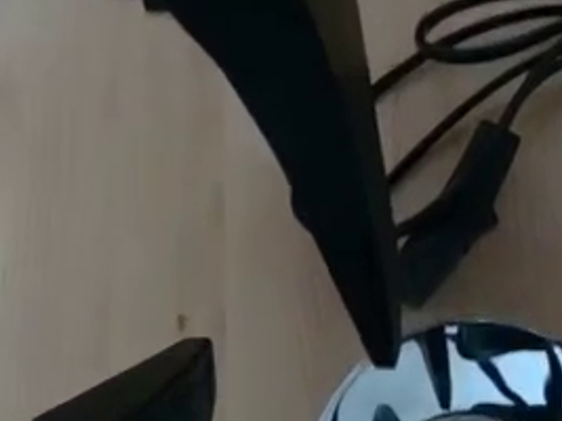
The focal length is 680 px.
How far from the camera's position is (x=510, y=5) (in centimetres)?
24.1

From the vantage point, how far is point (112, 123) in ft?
0.89

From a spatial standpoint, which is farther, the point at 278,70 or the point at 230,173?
the point at 230,173

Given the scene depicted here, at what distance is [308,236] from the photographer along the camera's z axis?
0.764 feet

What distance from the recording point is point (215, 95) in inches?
10.35

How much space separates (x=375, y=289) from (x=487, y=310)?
10.3 cm

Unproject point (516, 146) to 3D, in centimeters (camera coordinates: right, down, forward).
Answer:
(7.4, -2.0, 20.8)

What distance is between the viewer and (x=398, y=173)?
9.04 inches

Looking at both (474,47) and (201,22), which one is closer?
(201,22)

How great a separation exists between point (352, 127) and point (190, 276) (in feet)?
0.48

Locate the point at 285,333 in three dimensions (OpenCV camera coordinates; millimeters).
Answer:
(2, 41, 223)

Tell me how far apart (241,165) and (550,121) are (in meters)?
0.11

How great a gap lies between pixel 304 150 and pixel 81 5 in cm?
22.0

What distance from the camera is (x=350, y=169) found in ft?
0.36

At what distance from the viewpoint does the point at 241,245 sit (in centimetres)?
23.9

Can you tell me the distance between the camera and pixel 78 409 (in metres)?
0.08

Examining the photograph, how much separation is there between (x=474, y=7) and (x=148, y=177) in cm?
13.4

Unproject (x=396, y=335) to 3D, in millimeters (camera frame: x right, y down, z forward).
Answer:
(21, 23, 122)

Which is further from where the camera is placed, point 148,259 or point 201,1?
point 148,259

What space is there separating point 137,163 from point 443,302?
4.90 inches

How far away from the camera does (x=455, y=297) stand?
8.29 inches
